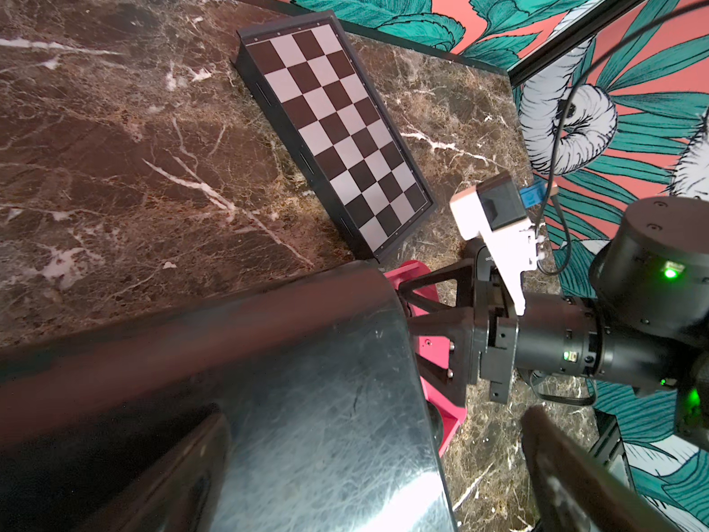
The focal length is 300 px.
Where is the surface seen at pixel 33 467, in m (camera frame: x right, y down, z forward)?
(-0.083, 0.049, 0.086)

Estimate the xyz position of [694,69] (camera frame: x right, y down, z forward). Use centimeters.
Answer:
(53.1, -28.7, 42.8)

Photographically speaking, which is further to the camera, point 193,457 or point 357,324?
point 357,324

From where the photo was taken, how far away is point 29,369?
3.72 inches

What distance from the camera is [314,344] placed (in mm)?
124

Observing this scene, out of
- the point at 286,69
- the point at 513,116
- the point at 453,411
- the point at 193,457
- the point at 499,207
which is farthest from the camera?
the point at 513,116

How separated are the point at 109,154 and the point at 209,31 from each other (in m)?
0.15

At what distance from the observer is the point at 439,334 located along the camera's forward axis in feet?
0.66

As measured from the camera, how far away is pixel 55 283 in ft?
0.75

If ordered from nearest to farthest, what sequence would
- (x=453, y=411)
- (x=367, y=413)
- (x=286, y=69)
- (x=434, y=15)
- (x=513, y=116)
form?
1. (x=367, y=413)
2. (x=286, y=69)
3. (x=453, y=411)
4. (x=434, y=15)
5. (x=513, y=116)

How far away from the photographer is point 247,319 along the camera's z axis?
0.12m

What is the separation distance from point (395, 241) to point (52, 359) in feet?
0.93

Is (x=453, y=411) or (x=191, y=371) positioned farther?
(x=453, y=411)

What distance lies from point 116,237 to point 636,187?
0.76 metres

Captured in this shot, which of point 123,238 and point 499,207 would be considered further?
point 123,238

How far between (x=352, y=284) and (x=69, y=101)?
274 millimetres

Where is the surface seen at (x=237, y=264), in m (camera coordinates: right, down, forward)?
(-0.108, -0.002, 0.290)

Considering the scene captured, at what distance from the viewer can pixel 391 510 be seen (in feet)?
0.42

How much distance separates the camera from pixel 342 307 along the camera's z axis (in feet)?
0.44

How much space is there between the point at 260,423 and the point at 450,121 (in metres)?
0.50

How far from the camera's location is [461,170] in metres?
0.48

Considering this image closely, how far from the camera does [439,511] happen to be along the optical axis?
0.461 feet

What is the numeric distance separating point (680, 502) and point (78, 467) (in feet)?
3.05
